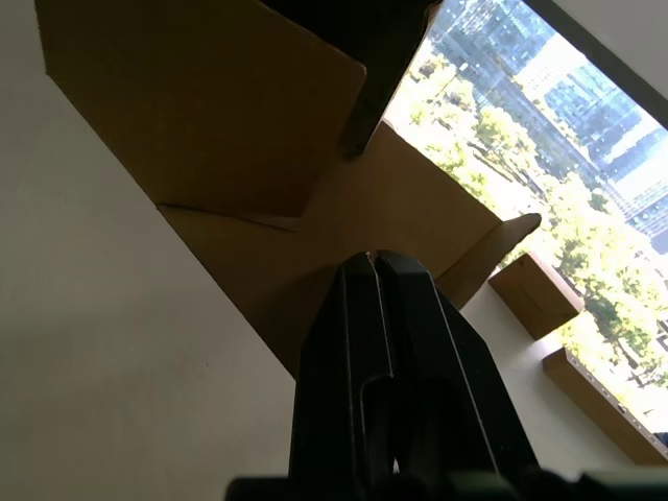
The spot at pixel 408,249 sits 0.119 m from the camera.
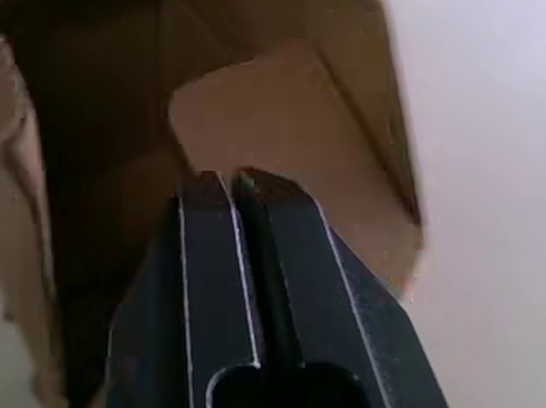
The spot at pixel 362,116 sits 0.130 m from the camera.
